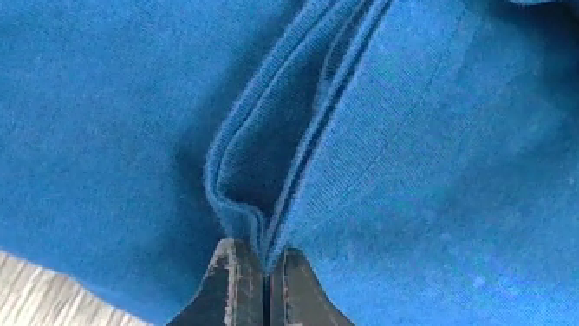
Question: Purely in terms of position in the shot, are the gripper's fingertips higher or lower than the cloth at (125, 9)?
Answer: Lower.

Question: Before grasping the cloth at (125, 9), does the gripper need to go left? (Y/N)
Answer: Y.

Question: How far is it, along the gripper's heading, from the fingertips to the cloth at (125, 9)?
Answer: Approx. 41 millimetres.

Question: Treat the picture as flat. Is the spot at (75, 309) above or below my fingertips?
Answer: Below.

